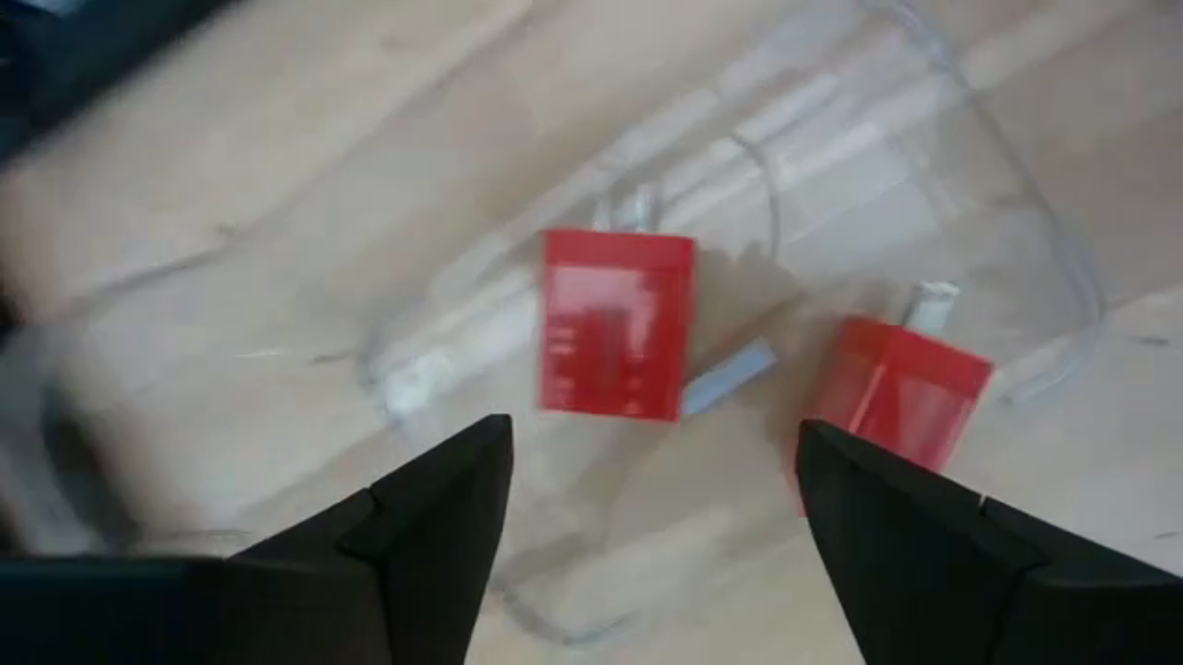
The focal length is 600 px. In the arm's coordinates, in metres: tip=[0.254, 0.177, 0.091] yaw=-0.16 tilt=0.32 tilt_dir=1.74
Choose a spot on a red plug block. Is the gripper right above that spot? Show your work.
Red plug block: at (618, 278)
Going straight down, the gripper lands at: (657, 394)
Offset right in the image ~ -0.012 m
Offset up in the image ~ 0.035 m
Image right, in the arm's axes = (cos(yaw), sin(yaw)) = (cos(-0.16), sin(-0.16)) = (0.987, -0.159)
Image up, in the arm's axes = (-sin(yaw), cos(yaw)) = (0.159, 0.987)
Move = offset right * image right + offset up * image up = -0.012 * (0.987, -0.159) + 0.035 * (0.159, 0.987) = (-0.006, 0.036) m
New position = tip + move = (0.254, 0.177) + (-0.006, 0.036) = (0.248, 0.213) m
Length of the move = sqrt((-0.006)**2 + 0.036**2) = 0.036 m
Lined up (within 0.02 m)? 0.036 >= 0.02, so no
